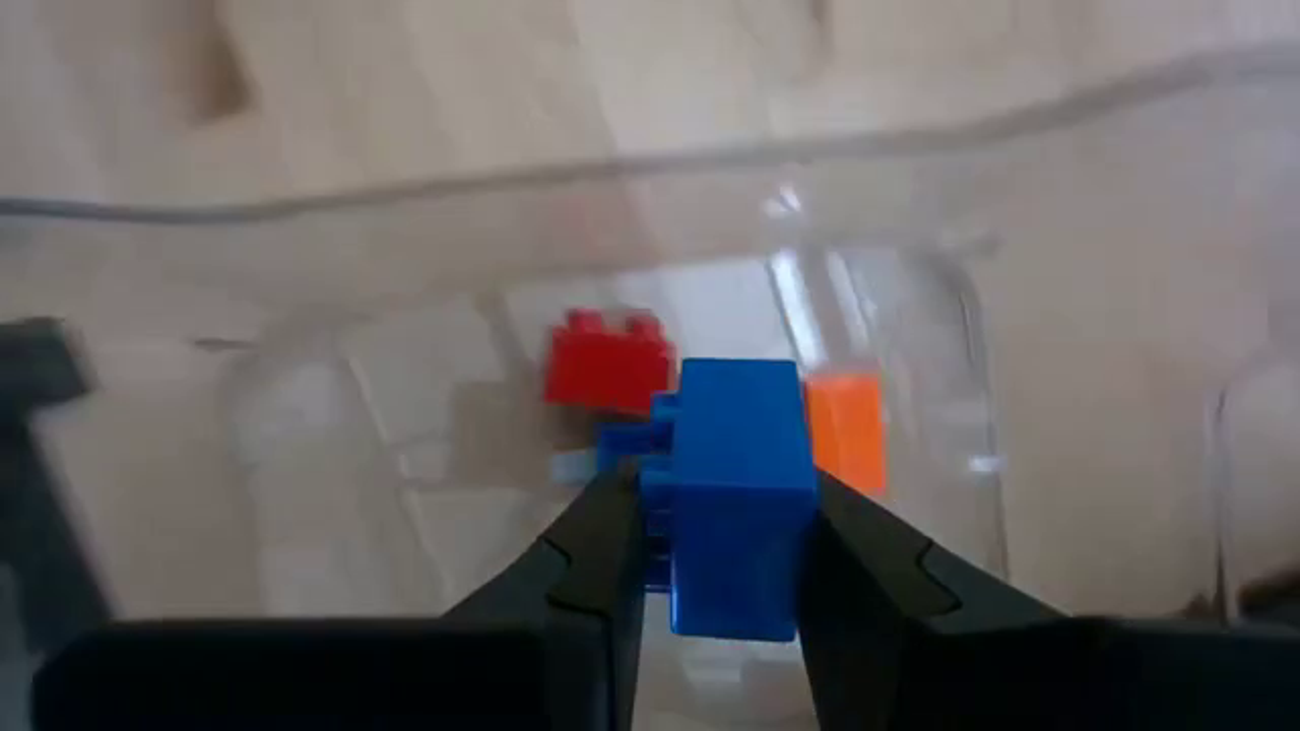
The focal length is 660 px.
- in this photo, which way does the orange block at [841, 396] have to slide to end up at the red block at [612, 366]: right or left?
= left
- Does the blue block at [728, 488] have a width smaller than 1 centimeter? Return a boolean.
= False
- Versus the blue block at [728, 488], is the orange block at [841, 396] closer or farther in camera depth?
= farther
- which way does the red block at [612, 366] move in the image to get to the blue block at [728, 488], up or down?
= down
- To end up at the blue block at [728, 488], does the red block at [612, 366] have to move farther from the camera or closer to it?
= closer
